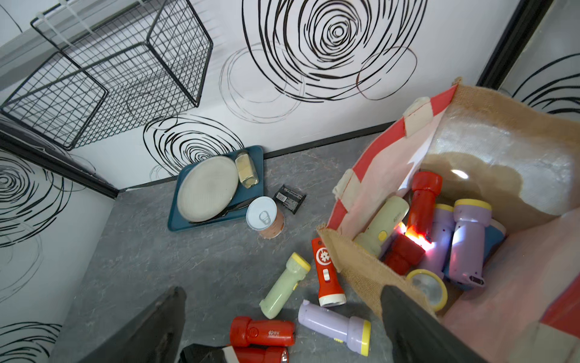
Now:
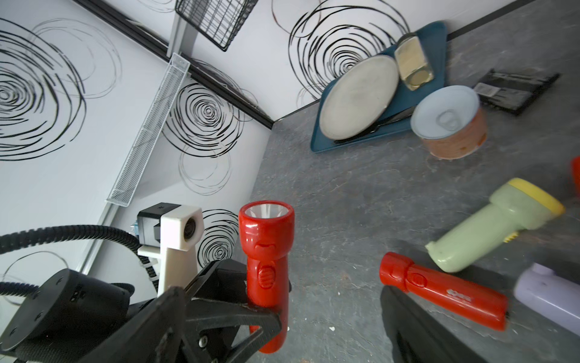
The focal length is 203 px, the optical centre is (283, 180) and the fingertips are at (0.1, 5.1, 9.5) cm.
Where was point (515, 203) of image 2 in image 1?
[294, 267]
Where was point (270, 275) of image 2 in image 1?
out of view
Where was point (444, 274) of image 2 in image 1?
[268, 321]
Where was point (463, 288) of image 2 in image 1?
[276, 327]
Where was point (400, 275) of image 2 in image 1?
[243, 332]
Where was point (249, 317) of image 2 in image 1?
out of view
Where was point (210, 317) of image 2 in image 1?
out of view
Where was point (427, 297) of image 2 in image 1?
[260, 342]
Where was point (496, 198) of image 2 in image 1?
[288, 265]
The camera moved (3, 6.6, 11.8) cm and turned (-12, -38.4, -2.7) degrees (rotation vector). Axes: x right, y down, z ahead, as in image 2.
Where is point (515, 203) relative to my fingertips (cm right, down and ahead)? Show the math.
Match in image 1: (294, 267)
Lens distortion: small
Corrected for the turn = (294, 267) rotated by (12, 38.4, 2.7) degrees = (450, 241)
Shift in x = 450 - 515 = -65 px
Pixels from centre = 450 - 283 = 167 px
Depth = (focal length * move right - pixels from centre * move ahead) / shift = (203 * 3 - 167 * 11.8) / (-65) = (609 - 1970.6) / (-65) = -1361.6 / (-65) = 20.9 cm
Right of the camera ≈ 23.9 cm
Down from the camera ≈ 2.2 cm
Offset = (right, down, depth) - fingertips = (23.9, 2.2, 20.9) - (0.1, 5.1, 9.5) = (23.8, -2.9, 11.4) cm
Would the fingertips close on that exact spot? no
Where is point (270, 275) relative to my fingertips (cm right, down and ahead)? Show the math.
Match in image 1: out of view, so can't triangulate
Depth by eye ≈ 15.8 cm
Right of the camera ≈ -1.0 cm
Down from the camera ≈ 6.9 cm
Offset = (right, down, depth) - fingertips = (-1.0, 6.9, 15.8) - (0.1, 5.1, 9.5) = (-1.1, 1.8, 6.3) cm
Would the fingertips close on that exact spot? no
